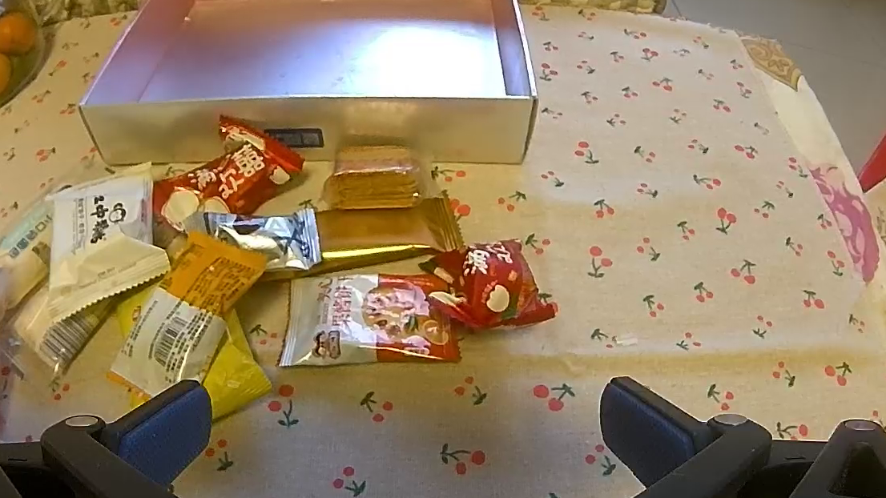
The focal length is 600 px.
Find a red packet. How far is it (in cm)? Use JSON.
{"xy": [492, 289], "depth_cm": 23.1}
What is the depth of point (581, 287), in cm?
27.3
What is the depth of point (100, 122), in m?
0.30
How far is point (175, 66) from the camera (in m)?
0.39
